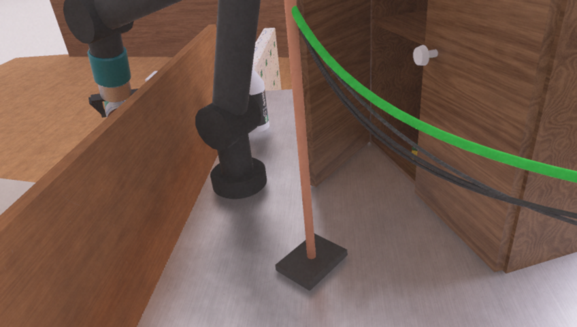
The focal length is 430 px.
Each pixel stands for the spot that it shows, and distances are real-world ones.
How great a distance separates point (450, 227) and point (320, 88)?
30.4 centimetres

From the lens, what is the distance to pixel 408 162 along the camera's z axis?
825 millimetres

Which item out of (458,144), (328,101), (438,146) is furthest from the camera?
(328,101)

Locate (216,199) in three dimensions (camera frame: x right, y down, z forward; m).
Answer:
(-0.133, 0.066, 0.789)

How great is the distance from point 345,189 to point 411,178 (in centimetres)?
12.1

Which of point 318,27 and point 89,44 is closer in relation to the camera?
point 318,27

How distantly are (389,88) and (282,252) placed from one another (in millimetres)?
424

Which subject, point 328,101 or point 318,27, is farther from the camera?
point 328,101

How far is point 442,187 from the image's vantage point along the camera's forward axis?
653mm

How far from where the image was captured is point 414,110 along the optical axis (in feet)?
3.00

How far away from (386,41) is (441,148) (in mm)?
287

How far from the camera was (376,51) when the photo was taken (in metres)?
0.82

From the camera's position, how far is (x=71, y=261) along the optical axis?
52.7 cm

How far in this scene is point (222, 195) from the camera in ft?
2.57

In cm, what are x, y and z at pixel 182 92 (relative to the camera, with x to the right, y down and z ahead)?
(-22.9, -15.1, 91.6)

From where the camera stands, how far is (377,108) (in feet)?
2.91

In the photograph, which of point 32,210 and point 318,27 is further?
point 318,27

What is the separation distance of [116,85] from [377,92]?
20.64 inches

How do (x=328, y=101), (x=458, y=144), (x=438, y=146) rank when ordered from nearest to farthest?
(x=458, y=144)
(x=438, y=146)
(x=328, y=101)

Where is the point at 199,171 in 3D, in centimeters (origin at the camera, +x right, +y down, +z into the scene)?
(-21.1, 1.9, 101.4)

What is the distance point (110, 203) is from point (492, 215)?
1.728ft

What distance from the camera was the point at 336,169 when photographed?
2.736ft

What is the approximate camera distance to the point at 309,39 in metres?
0.44
